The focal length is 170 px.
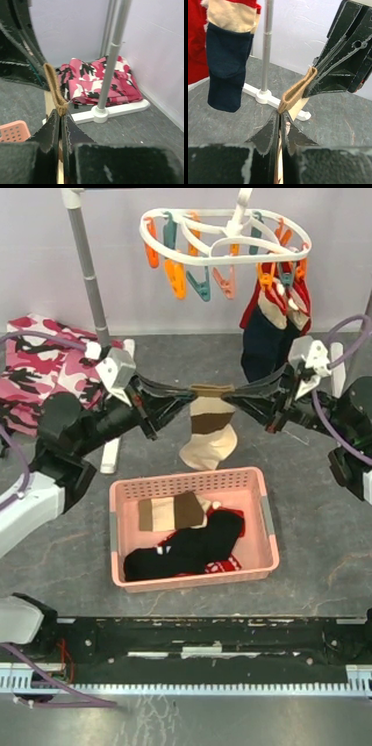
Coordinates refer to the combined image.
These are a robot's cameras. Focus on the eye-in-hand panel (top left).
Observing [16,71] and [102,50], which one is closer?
[16,71]

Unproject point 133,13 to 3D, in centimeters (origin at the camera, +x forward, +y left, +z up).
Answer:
(71.6, -16.3, 31.9)

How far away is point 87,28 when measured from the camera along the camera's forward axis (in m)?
0.82

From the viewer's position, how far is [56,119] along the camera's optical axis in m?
0.11

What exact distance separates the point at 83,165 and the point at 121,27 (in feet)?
1.27

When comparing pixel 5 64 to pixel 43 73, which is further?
pixel 5 64

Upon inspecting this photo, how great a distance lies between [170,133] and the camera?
564 millimetres

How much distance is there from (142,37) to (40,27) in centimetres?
42.0

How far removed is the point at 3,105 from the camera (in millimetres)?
551

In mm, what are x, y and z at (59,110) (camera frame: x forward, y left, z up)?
(125, 25, -14)

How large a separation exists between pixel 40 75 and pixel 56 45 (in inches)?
26.11

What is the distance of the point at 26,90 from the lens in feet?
2.05

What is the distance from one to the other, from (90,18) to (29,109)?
509 mm

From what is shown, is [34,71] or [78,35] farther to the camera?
[78,35]

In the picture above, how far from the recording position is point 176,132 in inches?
22.52

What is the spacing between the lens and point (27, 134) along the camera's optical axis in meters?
0.39

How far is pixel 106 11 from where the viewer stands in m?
0.81
